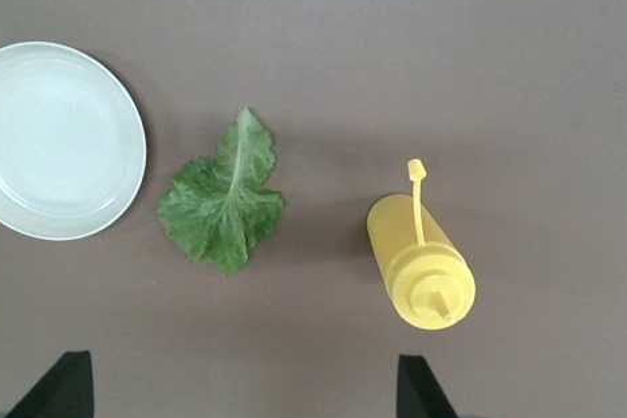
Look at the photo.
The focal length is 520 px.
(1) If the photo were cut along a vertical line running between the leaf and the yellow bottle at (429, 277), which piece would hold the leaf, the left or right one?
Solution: left
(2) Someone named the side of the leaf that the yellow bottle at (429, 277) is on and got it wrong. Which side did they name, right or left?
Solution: left
